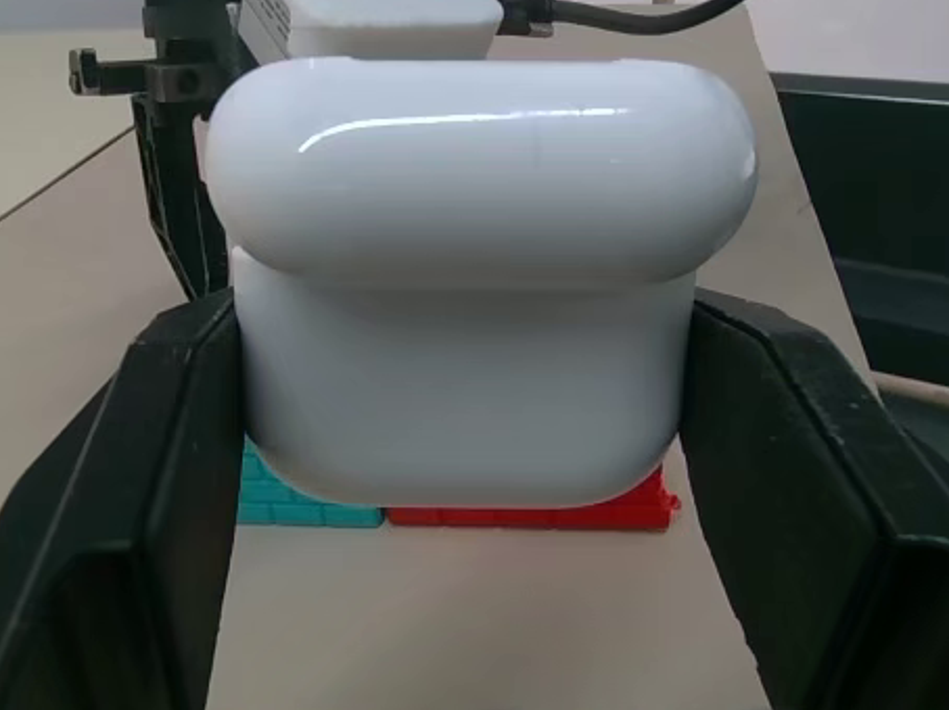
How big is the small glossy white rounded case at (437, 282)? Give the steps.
Real span: about 4.8 cm
Edges: (234, 281), (692, 284)
Apparent span = sqrt((692 - 234)^2 + (284 - 281)^2) = 458 px
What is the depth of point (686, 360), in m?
0.09
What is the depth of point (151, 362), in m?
0.08
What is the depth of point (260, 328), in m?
0.09
